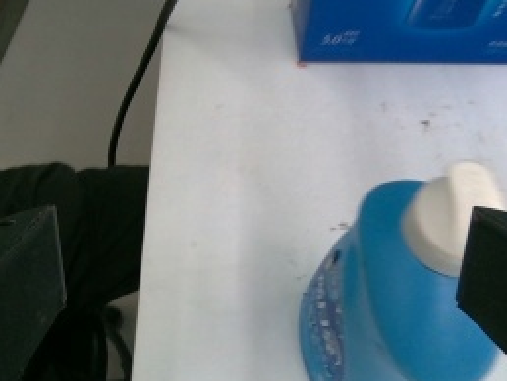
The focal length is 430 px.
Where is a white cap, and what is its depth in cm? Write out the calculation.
Pixel: (439, 213)
Opposite edges: (419, 261), (482, 168)
Size in pixels = √((482 - 419)² + (261 - 168)²) = 112 px
True size ≈ 3.7 cm
Depth = focal length · true size / size in pixels = 430 · 3.7 / 112 = 14.2 cm
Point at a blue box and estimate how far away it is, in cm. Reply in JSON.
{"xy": [401, 12], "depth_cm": 39.2}
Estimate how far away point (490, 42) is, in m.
0.419
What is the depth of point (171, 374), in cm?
29.2
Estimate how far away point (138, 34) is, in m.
1.430
